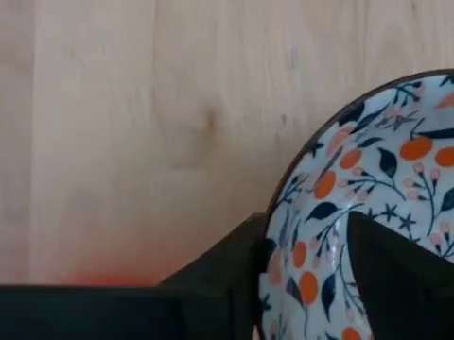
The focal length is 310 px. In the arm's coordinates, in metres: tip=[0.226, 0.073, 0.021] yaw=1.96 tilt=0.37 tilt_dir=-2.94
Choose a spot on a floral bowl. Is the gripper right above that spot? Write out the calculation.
Floral bowl: pixel (441, 156)
Where the gripper would land: (302, 223)
Gap right in the picture ≈ 0.050 m
Gap up in the picture ≈ 0.024 m
Picture right, in the arm's axes = (cos(yaw), sin(yaw)) = (cos(1.96), sin(1.96)) = (-0.379, 0.925)
Picture up, in the arm's axes = (-sin(yaw), cos(yaw)) = (-0.925, -0.379)
Move = gap right · picture right + gap up · picture up = 0.050 · (-0.379, 0.925) + 0.024 · (-0.925, -0.379) = (-0.041, 0.037) m
New position = tip + move = (0.226, 0.073) + (-0.041, 0.037) = (0.185, 0.110) m
Length of the move = √((-0.041)² + 0.037²) = 0.055 m
Lined up (within 0.02 m)? 0.055 ≥ 0.02, so no
